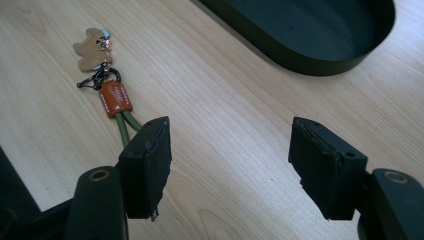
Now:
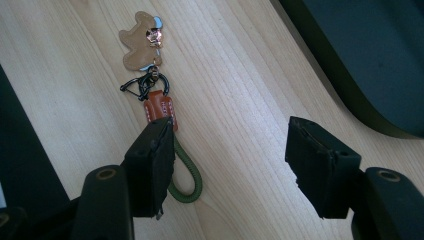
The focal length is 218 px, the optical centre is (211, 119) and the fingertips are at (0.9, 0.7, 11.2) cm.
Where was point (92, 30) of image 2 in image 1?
[50, 50]
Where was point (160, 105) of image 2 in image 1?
[113, 90]
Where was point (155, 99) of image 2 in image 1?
[108, 87]
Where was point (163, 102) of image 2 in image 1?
[115, 87]
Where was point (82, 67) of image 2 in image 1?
[42, 78]
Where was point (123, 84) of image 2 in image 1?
[79, 82]
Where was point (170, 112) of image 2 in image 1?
[124, 95]
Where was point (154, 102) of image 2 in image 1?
[108, 89]
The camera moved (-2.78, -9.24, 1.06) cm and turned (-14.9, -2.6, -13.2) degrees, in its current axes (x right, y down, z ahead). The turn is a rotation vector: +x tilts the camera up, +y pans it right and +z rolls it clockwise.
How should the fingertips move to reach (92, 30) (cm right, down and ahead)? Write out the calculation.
Match in image 1: (50, 50)
Lens distortion: small
Corrected for the turn = (50, 50) rotated by (14.9, 2.6, 13.2) degrees = (71, -56)
Parallax in y = -56 - 30 = -86 px
Pixels from centre = -56 - 119 = -175 px
Depth = (focal length * move down - pixels from centre * move ahead) / parallax = (218 * (-9.24) - (-175) * 1.06) / (-86) = (-2014.32 - (-185.5)) / (-86) = -1828.82 / (-86) = 21.3 cm
Right of the camera: about -11.8 cm
Down from the camera: about -8.8 cm
Offset = (right, down, depth) - fingertips = (-11.8, -8.8, 21.3) - (0.9, 0.7, 11.2) = (-12.7, -9.5, 10.1) cm
Between the fingers? no
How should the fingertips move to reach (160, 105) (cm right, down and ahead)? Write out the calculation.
Match in image 1: (113, 90)
Lens distortion: small
Corrected for the turn = (113, 90) rotated by (14.9, 2.6, 13.2) degrees = (133, 8)
Parallax in y = 8 - 105 = -97 px
Pixels from centre = 8 - 119 = -111 px
Depth = (focal length * move down - pixels from centre * move ahead) / parallax = (218 * (-9.24) - (-111) * 1.06) / (-97) = (-2014.32 - (-117.66)) / (-97) = -1896.66 / (-97) = 19.6 cm
Right of the camera = (x - centre x) * depth / focal length = (160 - 211) * 19.6 / 218 = -4.6 cm
Down from the camera = (y - centre y) * depth / focal length = (105 - 119) * 19.6 / 218 = -1.3 cm
Offset = (right, down, depth) - fingertips = (-4.6, -1.3, 19.6) - (0.9, 0.7, 11.2) = (-5.5, -2.0, 8.4) cm
Between the fingers? no
